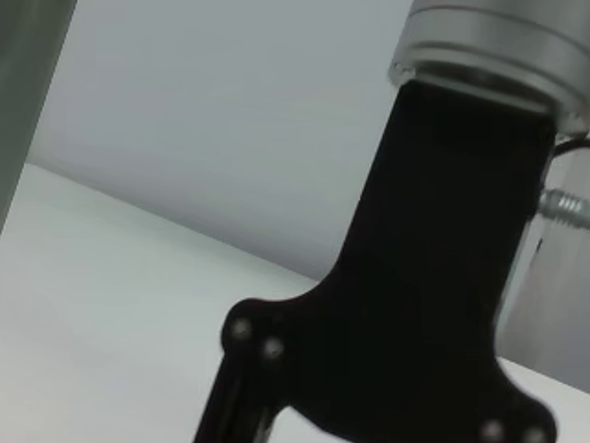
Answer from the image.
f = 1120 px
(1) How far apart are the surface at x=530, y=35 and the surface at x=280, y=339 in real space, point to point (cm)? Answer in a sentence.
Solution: distance from the surface at x=530, y=35 to the surface at x=280, y=339 is roughly 9.3 cm
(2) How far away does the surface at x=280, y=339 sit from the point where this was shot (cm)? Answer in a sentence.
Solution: The distance from the camera to the surface at x=280, y=339 comes out to 27.5 cm.
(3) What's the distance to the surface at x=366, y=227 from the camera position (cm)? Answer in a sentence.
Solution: The camera is separated from the surface at x=366, y=227 by 27.2 cm.
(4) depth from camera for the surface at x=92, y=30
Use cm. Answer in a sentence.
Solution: Relative to the camera, the surface at x=92, y=30 sits at a depth of 82.9 cm.
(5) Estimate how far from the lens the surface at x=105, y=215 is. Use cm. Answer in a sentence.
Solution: The surface at x=105, y=215 appears at a camera distance of 78.4 cm.
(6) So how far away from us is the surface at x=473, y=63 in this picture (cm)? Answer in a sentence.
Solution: The camera is separated from the surface at x=473, y=63 by 25.6 cm.
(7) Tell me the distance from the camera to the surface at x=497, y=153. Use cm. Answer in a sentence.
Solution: The depth of the surface at x=497, y=153 is 26.4 cm.
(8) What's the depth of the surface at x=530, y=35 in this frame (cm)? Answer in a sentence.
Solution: Looking through the camera, the surface at x=530, y=35 is about 25.2 cm away.
